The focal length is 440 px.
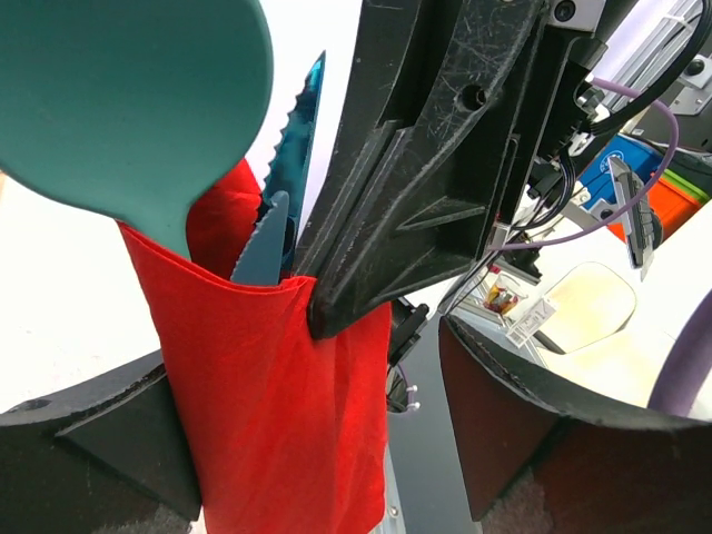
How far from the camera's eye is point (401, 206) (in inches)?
4.95

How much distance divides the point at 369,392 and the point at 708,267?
2.778 m

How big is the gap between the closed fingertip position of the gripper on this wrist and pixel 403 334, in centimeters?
35.2

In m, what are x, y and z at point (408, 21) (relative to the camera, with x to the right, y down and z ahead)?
(0.017, -0.078, 0.136)

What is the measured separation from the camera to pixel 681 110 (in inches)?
28.05

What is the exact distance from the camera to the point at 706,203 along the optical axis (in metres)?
2.278

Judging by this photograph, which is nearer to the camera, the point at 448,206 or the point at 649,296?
the point at 448,206

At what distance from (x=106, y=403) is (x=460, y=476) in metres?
0.570

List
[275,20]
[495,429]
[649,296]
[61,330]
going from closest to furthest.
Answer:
[495,429], [61,330], [275,20], [649,296]

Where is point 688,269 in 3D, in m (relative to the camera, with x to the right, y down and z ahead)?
(1.770, -0.011, 2.288)

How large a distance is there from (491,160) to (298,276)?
0.083 meters

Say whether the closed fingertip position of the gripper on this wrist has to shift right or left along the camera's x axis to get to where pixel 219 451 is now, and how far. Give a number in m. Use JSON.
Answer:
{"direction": "left", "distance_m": 0.027}

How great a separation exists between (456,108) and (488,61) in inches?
0.63

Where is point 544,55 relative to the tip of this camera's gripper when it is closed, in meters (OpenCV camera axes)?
(0.071, -0.092, 0.001)

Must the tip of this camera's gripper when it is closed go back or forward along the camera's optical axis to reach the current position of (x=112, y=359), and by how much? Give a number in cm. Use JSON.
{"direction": "forward", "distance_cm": 27.8}

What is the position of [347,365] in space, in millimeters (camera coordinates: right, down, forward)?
(-2, 34, 158)

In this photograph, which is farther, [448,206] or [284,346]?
[448,206]

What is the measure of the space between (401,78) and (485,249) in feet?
0.242

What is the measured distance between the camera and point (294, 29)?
1.939 ft

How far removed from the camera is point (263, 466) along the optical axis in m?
0.118

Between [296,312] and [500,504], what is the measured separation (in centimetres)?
6.3

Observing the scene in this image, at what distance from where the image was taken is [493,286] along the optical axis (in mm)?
1108

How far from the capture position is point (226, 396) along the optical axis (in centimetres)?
9.8

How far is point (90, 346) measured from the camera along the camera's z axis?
0.425 metres

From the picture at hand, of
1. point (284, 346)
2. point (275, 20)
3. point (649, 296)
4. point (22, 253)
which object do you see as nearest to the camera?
point (284, 346)

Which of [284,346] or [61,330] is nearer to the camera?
[284,346]

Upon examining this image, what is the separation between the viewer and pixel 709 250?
2.250 metres
